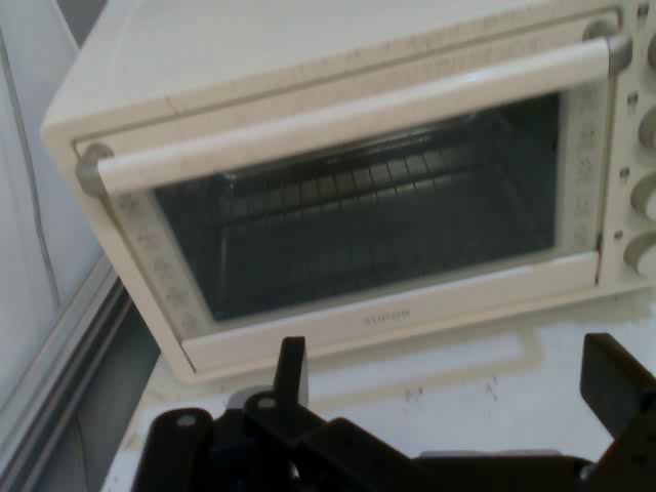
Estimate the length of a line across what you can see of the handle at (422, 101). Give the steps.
Real span ~ 37.3 cm
Edges: (81, 181), (631, 53)
Apparent span = sqrt((631 - 81)**2 + (181 - 53)**2) = 565 px
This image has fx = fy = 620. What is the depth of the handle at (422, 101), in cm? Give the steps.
Depth = focal length * real span / apparent span = 620 * 37.3 / 565 = 40.9 cm
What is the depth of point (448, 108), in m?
0.41
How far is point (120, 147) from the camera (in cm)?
46.3
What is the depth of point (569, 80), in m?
0.40
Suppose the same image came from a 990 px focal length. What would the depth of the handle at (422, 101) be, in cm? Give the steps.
Depth = focal length * real span / apparent span = 990 * 37.3 / 565 = 65.4 cm
